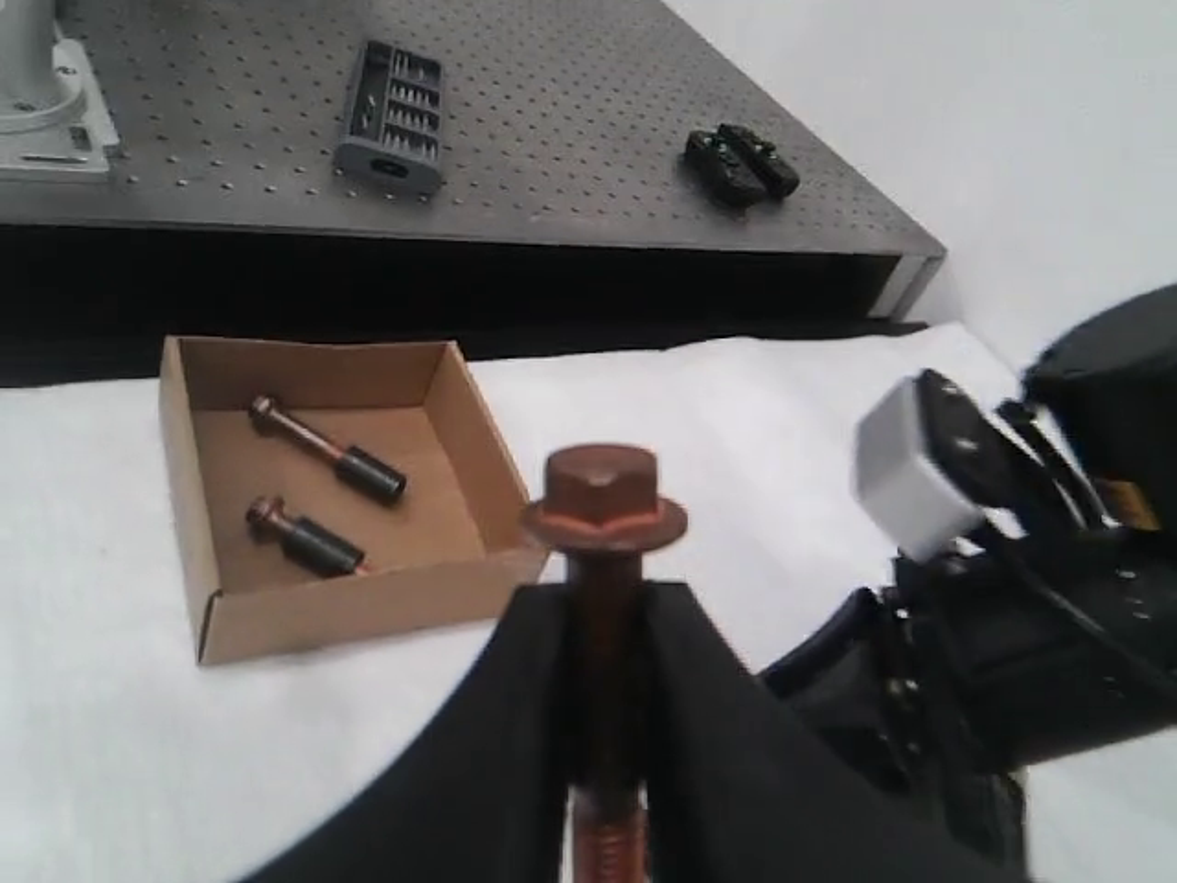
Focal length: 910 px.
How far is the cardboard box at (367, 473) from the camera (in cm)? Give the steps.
True size ≈ 15.3 cm
Endpoints: (174, 504), (506, 451)
Size in the image = sqrt((506 - 174)^2 + (504 - 451)^2) = 336 px
Depth = focal length * true size / size in the image = 910 * 15.3 / 336 = 41.4 cm
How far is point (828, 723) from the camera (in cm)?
27.7
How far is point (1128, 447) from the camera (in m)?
0.233
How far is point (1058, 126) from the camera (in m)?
0.825
